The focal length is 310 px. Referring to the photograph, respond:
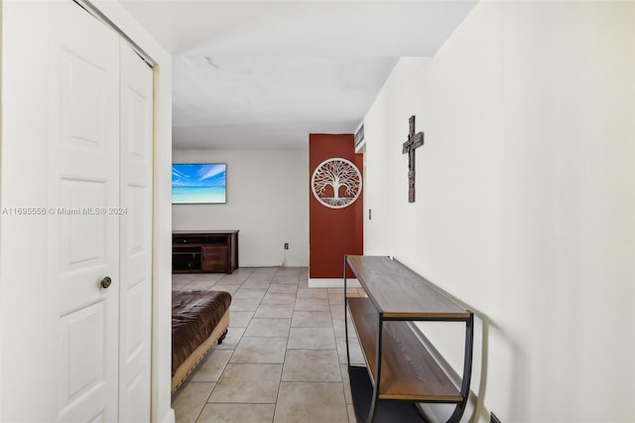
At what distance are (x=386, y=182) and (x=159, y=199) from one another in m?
1.85

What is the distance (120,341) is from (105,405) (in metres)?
0.23

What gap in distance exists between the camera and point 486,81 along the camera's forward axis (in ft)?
3.80

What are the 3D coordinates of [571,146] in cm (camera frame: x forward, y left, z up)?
(79, -65, 17)

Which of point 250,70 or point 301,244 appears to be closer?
point 250,70

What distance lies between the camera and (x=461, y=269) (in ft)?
4.42

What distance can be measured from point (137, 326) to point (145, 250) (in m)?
0.34

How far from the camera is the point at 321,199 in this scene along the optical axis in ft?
15.1

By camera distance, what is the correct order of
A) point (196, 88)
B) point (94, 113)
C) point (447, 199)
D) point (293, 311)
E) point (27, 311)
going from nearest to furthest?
point (27, 311) → point (94, 113) → point (447, 199) → point (196, 88) → point (293, 311)

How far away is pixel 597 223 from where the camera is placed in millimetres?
727

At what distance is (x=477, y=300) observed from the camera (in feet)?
4.01

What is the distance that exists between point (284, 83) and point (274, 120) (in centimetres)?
121

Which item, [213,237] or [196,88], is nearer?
[196,88]

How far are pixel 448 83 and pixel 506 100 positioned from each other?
0.50 meters

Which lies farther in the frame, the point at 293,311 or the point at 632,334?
the point at 293,311

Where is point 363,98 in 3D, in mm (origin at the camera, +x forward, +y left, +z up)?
(3166, -469, 1146)

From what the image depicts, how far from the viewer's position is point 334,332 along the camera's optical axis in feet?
9.70

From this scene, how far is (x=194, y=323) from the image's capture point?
217 cm

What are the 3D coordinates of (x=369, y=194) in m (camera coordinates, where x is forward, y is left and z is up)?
(3.63, -0.61, 0.20)

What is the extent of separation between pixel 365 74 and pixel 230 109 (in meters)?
1.71

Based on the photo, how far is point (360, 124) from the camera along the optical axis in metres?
4.04

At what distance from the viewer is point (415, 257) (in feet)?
6.42

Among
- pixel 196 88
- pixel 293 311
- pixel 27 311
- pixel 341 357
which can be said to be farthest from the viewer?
pixel 293 311
